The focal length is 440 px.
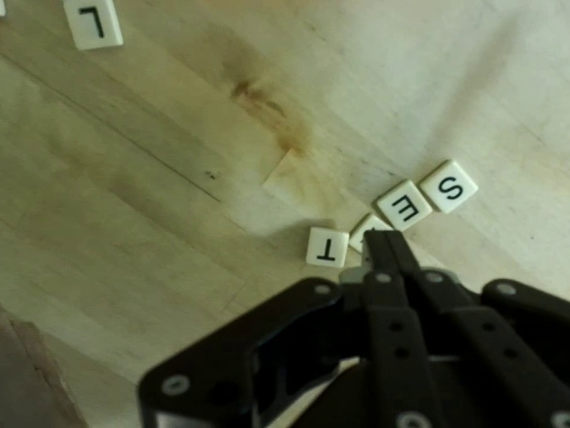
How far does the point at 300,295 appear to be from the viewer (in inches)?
4.59

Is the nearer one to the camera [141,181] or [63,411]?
[141,181]

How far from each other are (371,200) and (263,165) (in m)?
0.053

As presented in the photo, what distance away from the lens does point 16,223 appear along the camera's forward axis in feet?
0.713

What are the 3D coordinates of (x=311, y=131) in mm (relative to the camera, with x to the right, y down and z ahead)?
(12, -36, 192)

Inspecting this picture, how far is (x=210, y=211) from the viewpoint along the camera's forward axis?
0.209 meters

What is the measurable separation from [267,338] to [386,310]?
2.9 centimetres

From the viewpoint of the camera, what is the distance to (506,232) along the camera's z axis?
0.666 feet

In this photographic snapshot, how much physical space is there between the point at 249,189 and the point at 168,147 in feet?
0.132

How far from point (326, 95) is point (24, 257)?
169 mm

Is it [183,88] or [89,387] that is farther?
[89,387]

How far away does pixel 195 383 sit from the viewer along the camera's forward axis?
3.41 inches

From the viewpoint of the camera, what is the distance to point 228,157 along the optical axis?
198mm

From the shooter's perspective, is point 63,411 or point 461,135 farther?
point 63,411

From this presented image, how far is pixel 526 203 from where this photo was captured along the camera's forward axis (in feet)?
0.647

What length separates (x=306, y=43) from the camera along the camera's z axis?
17.9 cm

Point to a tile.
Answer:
[363, 230]

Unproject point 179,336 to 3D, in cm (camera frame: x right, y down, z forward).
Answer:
(-5.7, 6.6, 23.7)
